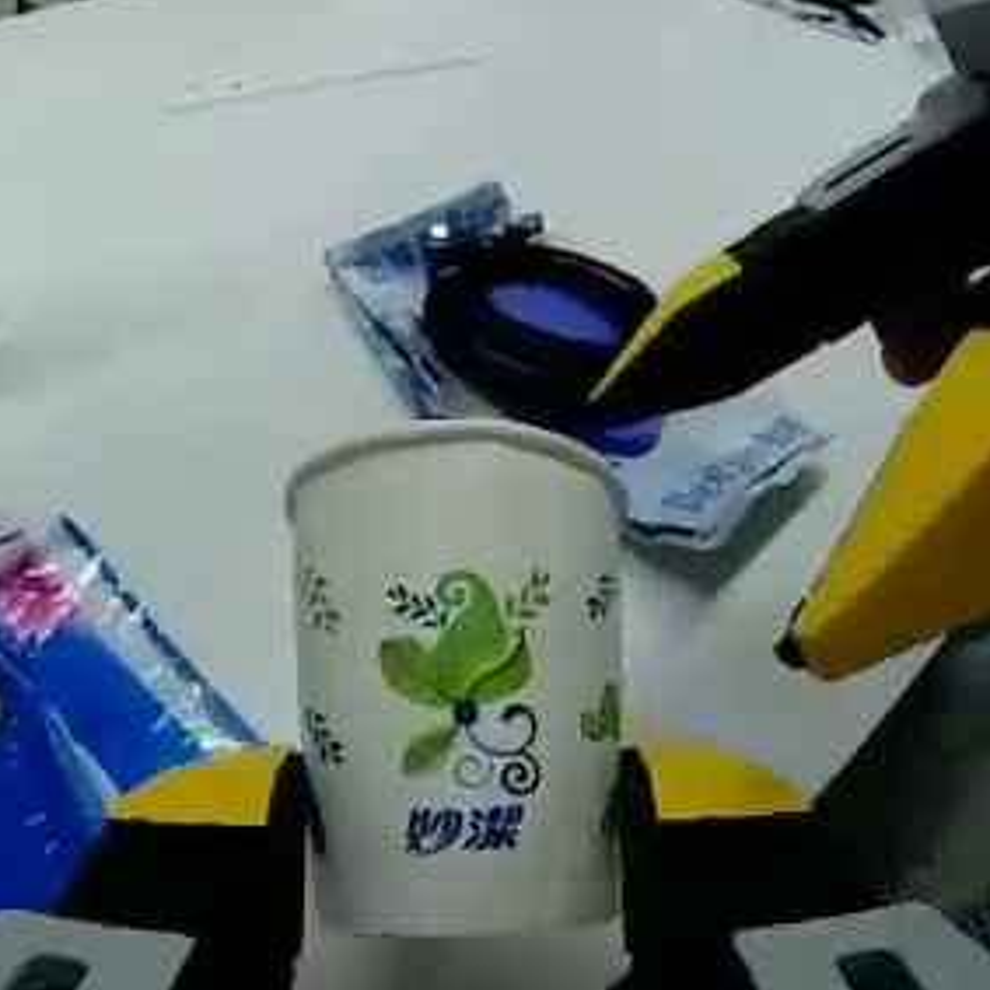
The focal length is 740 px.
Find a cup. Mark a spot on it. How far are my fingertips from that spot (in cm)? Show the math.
Where the fingertips would meet: pixel (448, 714), depth ≈ 12.4 cm
Cup: pixel (456, 540), depth ≈ 11.1 cm
Ahead = object depth - fingertip depth = 11.1 - 12.4 = -1.3 cm
Right of the fingertips ≈ 0.2 cm
Down from the fingertips ≈ -3.4 cm
Straight-line distance = sqrt(ahead^2 + right^2 + down^2) = sqrt((-1.3)^2 + 0.2^2 + (-3.4)^2) = 3.6 cm
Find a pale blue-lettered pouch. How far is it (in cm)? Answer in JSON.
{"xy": [697, 467], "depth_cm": 25.7}
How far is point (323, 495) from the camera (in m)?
0.12
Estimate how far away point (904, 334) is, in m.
0.15
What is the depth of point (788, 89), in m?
0.72
